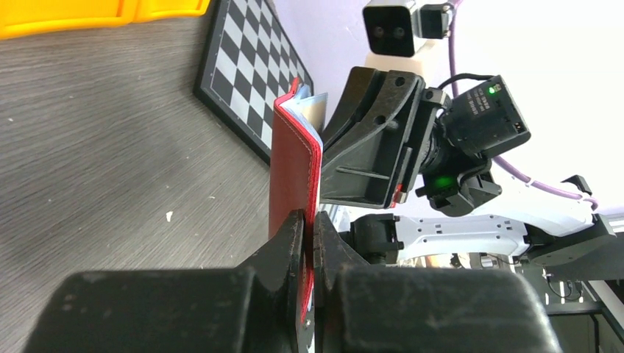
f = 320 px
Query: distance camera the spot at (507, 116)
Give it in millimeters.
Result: 258
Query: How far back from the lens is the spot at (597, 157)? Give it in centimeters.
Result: 69.4
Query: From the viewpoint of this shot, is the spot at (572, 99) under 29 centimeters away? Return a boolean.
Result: False
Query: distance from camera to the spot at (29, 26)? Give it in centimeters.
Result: 18.2
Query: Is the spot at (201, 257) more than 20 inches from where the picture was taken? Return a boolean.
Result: False
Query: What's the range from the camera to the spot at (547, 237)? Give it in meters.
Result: 0.456
